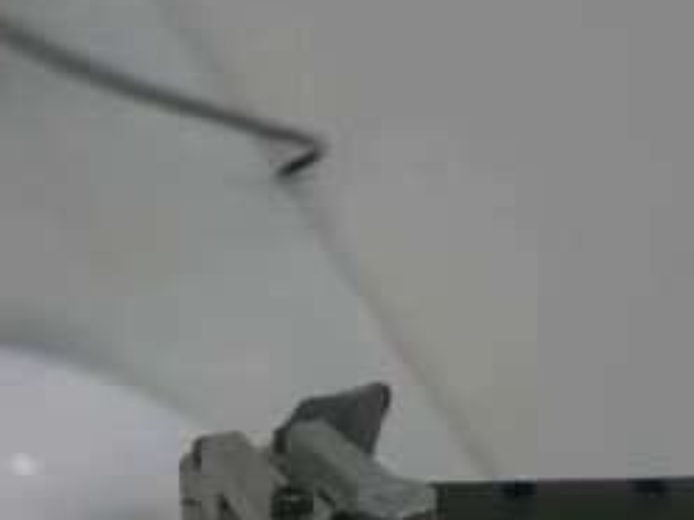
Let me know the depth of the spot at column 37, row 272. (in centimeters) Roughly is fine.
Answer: 45 centimetres.
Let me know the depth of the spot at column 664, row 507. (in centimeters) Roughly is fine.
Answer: 16 centimetres.
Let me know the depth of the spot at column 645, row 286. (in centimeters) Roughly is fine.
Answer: 47 centimetres.
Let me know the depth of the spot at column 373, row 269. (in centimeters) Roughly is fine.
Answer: 59 centimetres.
